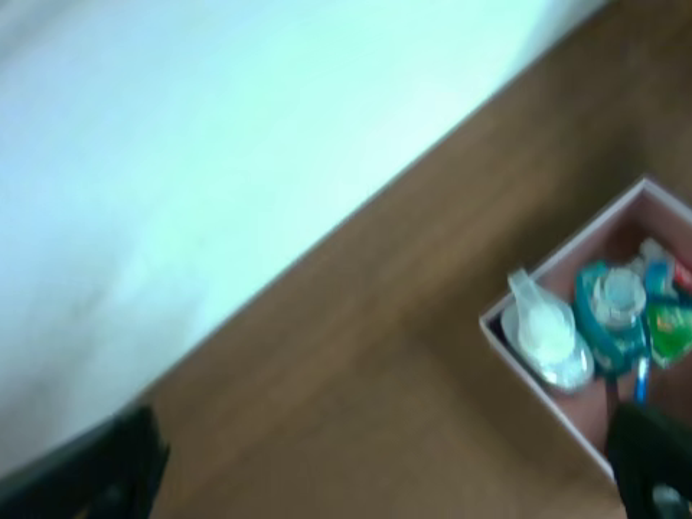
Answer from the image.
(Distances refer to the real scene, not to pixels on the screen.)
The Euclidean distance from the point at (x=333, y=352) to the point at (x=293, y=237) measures 147 millimetres.
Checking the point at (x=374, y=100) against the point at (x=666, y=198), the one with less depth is the point at (x=666, y=198).
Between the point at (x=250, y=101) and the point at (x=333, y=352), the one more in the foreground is the point at (x=250, y=101).
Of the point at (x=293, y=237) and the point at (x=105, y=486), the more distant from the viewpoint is the point at (x=293, y=237).
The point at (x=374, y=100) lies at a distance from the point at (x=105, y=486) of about 465 millimetres.
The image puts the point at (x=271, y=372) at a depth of 566 millimetres.
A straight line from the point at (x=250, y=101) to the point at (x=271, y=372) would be 309 millimetres long.
